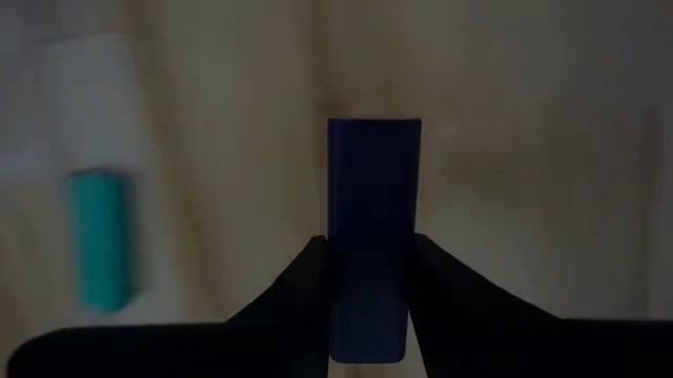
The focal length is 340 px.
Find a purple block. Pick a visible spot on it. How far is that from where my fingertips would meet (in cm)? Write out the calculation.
Where the fingertips would meet: at (370, 251), depth ~ 11.0 cm
Purple block: at (372, 226), depth ~ 9.5 cm
Ahead = object depth - fingertip depth = 9.5 - 11.0 = -1.5 cm
Right of the fingertips ~ -0.1 cm
Down from the fingertips ~ -1.0 cm
Straight-line distance = sqrt(ahead**2 + right**2 + down**2) = sqrt((-1.5)**2 + (-0.1)**2 + (-1.0)**2) = 1.8 cm
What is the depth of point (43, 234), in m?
0.193
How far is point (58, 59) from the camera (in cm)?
16.7
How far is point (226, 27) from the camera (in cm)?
15.0
